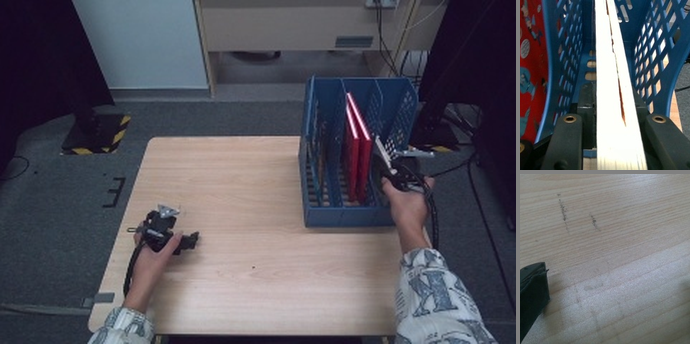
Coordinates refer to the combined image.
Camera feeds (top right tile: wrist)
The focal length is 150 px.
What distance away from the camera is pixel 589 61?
24.0 centimetres

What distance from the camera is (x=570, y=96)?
0.18 m

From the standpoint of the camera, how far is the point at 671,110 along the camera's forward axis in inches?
8.37

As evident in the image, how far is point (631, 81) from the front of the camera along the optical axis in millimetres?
225

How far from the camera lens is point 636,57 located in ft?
0.71

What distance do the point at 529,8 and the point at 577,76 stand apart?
0.375 feet

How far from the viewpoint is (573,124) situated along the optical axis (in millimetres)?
68

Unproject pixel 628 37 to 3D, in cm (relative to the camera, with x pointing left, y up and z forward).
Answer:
(-3.6, 7.3, 23.8)

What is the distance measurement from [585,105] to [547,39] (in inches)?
1.76

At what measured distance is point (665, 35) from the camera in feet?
0.41

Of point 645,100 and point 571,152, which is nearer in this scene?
point 571,152

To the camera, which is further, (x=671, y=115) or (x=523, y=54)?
(x=671, y=115)

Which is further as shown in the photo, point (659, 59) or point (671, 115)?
point (671, 115)

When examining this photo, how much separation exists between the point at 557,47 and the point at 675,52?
7.9 cm

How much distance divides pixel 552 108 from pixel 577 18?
0.355 feet

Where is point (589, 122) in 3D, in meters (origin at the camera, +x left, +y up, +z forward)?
(0.008, -0.019, 0.080)

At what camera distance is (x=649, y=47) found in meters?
0.17
